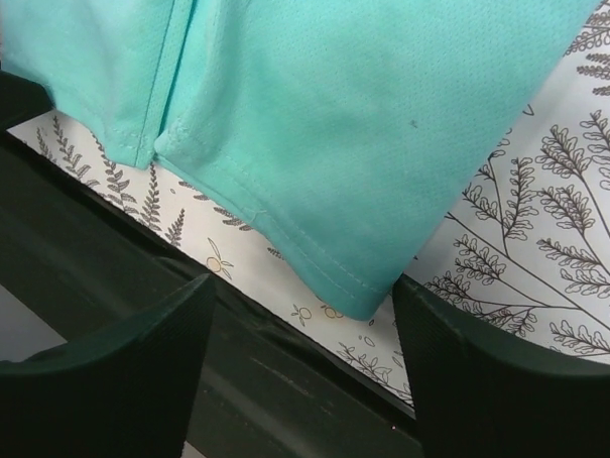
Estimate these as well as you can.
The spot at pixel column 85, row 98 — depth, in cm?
18.6 centimeters
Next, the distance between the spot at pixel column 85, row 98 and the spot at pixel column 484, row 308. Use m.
0.195 meters
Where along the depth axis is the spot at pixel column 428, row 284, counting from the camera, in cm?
14.6 centimeters
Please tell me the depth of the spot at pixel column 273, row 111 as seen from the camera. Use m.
0.145 meters
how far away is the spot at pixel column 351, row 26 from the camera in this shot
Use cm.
12.8 centimeters
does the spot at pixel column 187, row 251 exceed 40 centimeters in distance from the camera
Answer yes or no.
no
